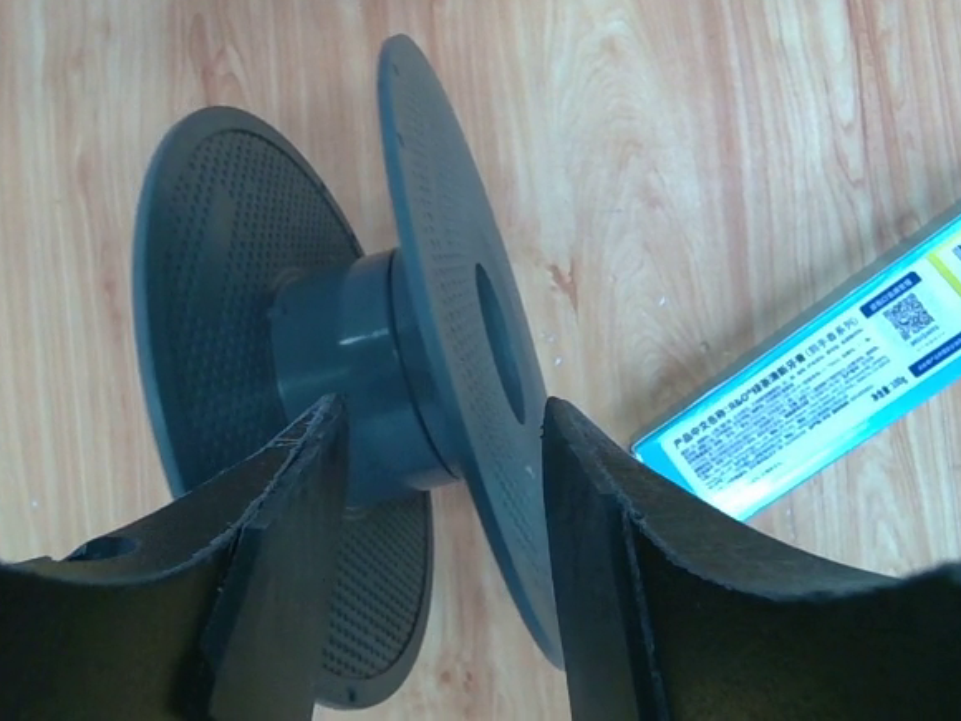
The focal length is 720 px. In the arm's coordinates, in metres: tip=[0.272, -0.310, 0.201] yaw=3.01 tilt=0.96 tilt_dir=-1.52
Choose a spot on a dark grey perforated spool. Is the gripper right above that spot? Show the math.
Dark grey perforated spool: pixel (241, 224)
Going straight down, the gripper lands at: (453, 411)
Gap right in the image: about -0.074 m
Gap up in the image: about 0.051 m
Image right, in the arm's axes = (cos(yaw), sin(yaw)) = (cos(3.01), sin(3.01)) = (-0.991, 0.131)
Image up, in the arm's axes = (-sin(yaw), cos(yaw)) = (-0.131, -0.991)
Move = gap right * image right + gap up * image up = -0.074 * (-0.991, 0.131) + 0.051 * (-0.131, -0.991) = (0.067, -0.060) m
New position = tip + move = (0.272, -0.310) + (0.067, -0.060) = (0.339, -0.370) m
Distance to move = sqrt(0.067^2 + (-0.060)^2) = 0.090 m
Lined up (within 0.02 m)? 0.090 >= 0.02, so no
